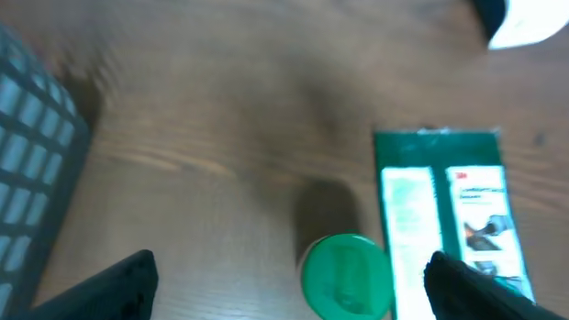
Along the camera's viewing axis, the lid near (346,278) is 208mm out.
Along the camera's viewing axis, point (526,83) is 354mm out.
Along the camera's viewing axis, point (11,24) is 370mm out.
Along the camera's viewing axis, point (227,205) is 307mm out.
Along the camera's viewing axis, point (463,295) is 73mm out.
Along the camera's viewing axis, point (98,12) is 377mm out.
